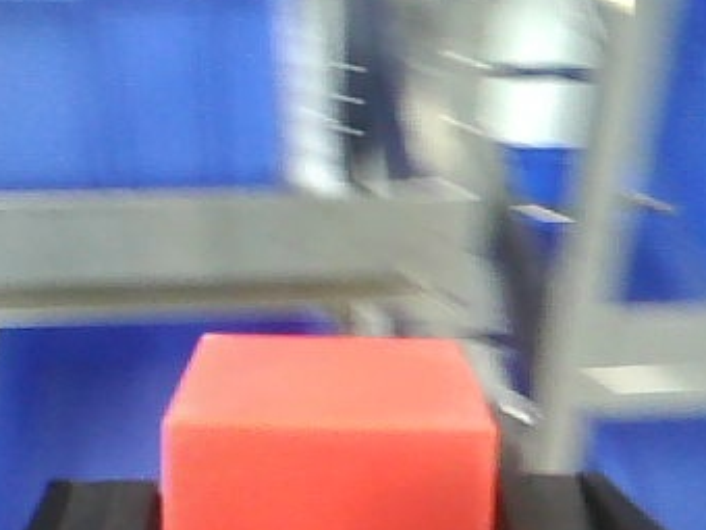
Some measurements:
<question>quick check: the surface at column 277, row 88 or the surface at column 241, row 385 closer to cam?</question>
<answer>the surface at column 241, row 385</answer>
<question>The surface at column 121, row 343 — depth? Answer in centimeters.</question>
<answer>approximately 126 centimetres</answer>
<question>If you measured from the camera, how much farther would the surface at column 698, row 186 be than the surface at column 287, row 69? Answer in centimeters.</question>
<answer>approximately 28 centimetres</answer>
<question>How far away from the viewer does the surface at column 268, row 273 sit? Answer in centimeters.</question>
<answer>approximately 69 centimetres</answer>
<question>distance from camera to the surface at column 100, row 418? Answer in centimeters.</question>
<answer>approximately 120 centimetres</answer>
<question>Determine the distance from the surface at column 277, row 88 to the surface at column 121, row 343. Answer in centimeters.</question>
<answer>approximately 71 centimetres</answer>
